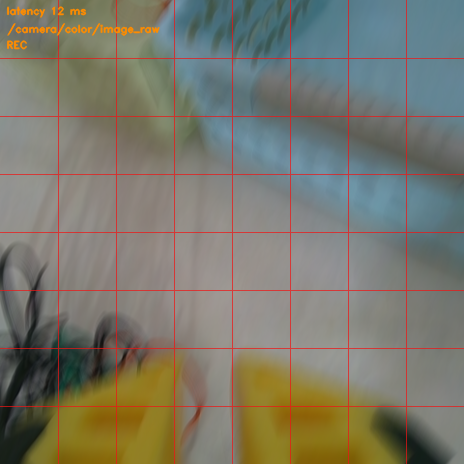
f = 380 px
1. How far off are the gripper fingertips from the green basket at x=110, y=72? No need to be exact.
~18 centimetres
